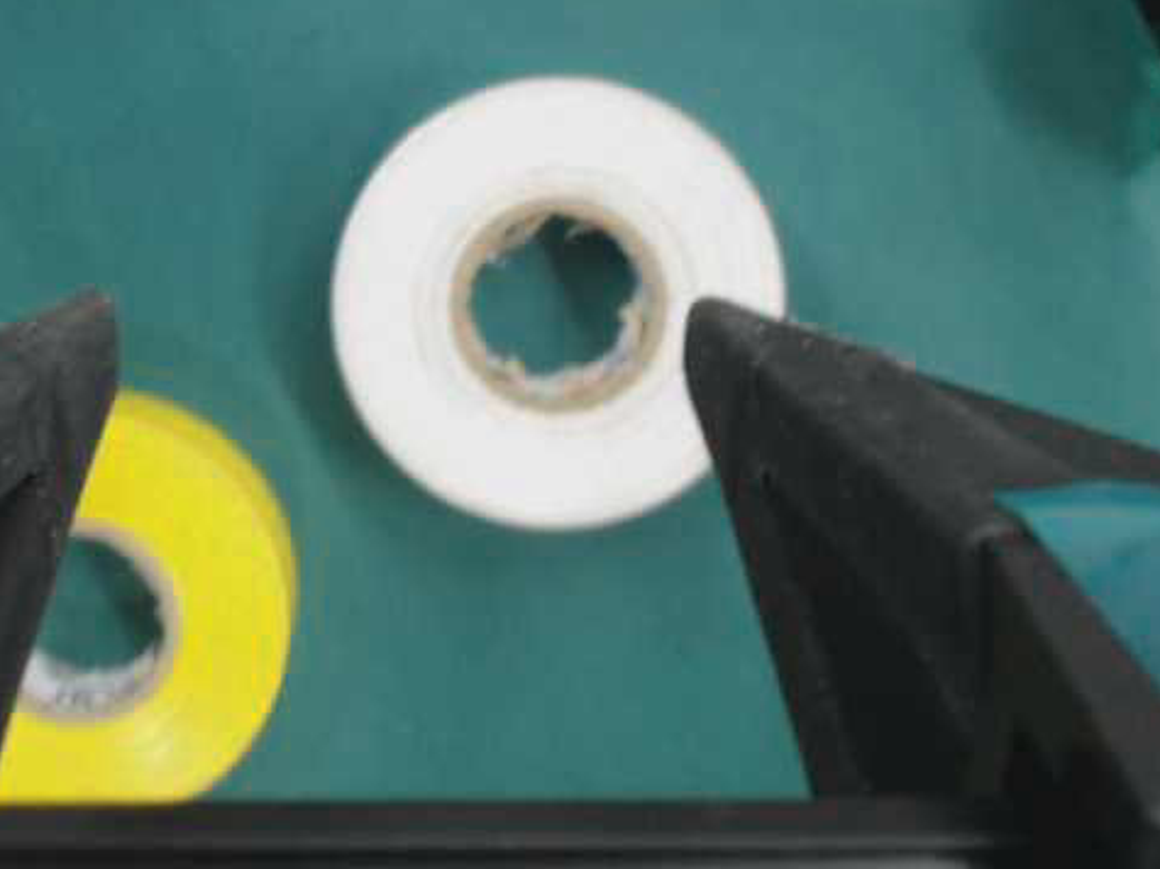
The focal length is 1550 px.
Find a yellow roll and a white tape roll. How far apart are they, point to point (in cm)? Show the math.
Yellow roll: pixel (172, 491), depth: about 27.4 cm
White tape roll: pixel (589, 443), depth: about 27.4 cm
Gap across the image: about 7.4 cm
Depth gap = 27.4 - 27.4 = 0.0 cm
Straight-line distance = sqrt(gap across the image^2 + depth gap^2) = sqrt(7.4^2 + 0.0^2) = 7.4 cm
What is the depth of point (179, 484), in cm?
27.4
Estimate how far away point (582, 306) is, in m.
0.289
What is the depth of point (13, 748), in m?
0.281
